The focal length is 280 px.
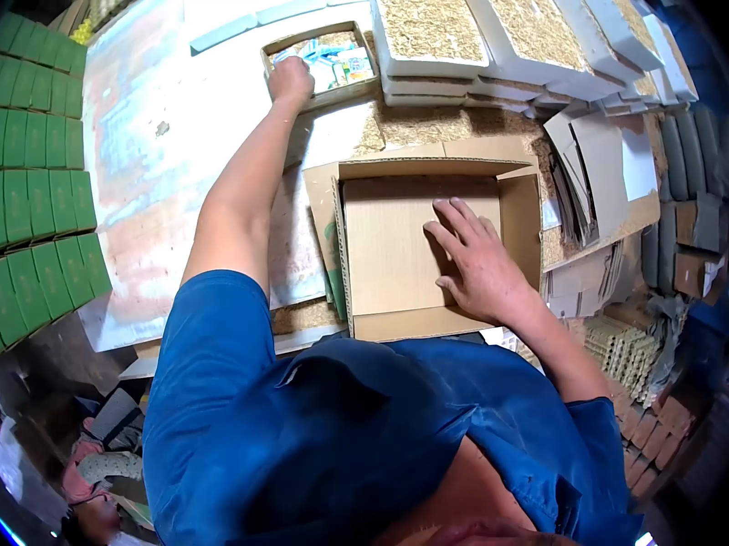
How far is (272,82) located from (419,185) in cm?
32.2

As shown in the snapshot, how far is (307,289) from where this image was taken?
637 mm

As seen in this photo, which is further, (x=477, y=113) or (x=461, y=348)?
(x=477, y=113)

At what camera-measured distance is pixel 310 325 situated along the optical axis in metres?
0.78

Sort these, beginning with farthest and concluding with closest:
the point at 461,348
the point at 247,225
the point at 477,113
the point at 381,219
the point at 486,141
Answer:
the point at 477,113
the point at 486,141
the point at 381,219
the point at 461,348
the point at 247,225

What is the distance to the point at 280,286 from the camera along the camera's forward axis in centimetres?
62.8

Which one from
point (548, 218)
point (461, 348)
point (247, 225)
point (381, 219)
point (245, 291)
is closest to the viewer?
point (245, 291)

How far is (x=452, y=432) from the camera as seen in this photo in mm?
167

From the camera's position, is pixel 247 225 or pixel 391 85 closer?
pixel 247 225

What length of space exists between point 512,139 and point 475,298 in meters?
0.35

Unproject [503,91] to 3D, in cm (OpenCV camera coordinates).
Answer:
(31.6, -39.8, 46.7)

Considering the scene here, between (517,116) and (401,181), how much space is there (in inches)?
18.13

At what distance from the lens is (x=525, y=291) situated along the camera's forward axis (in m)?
0.30

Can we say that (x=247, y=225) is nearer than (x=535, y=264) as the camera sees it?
Yes

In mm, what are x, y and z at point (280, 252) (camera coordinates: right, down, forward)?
(-189, -47, 613)

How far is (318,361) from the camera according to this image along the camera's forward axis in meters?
0.20

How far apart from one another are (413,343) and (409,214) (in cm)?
17.9

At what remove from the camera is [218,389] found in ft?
0.50

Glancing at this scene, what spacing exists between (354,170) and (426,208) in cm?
11.4

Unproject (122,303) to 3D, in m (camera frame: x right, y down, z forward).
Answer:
(-0.710, 0.096, 0.590)

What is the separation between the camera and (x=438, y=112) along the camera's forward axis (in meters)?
0.56

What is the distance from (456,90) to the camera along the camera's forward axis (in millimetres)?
457

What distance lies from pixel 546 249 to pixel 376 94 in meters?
0.63
